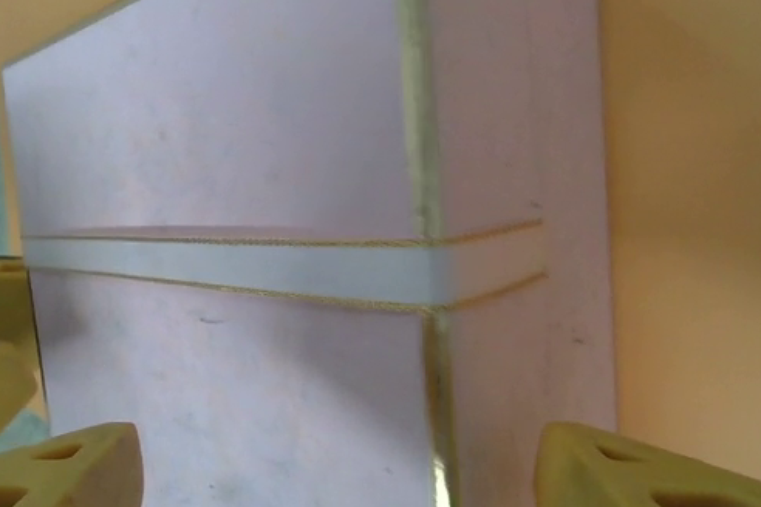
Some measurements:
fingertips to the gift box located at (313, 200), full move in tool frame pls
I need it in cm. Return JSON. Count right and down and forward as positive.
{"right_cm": -0.4, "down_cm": -3.4, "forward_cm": 1.9}
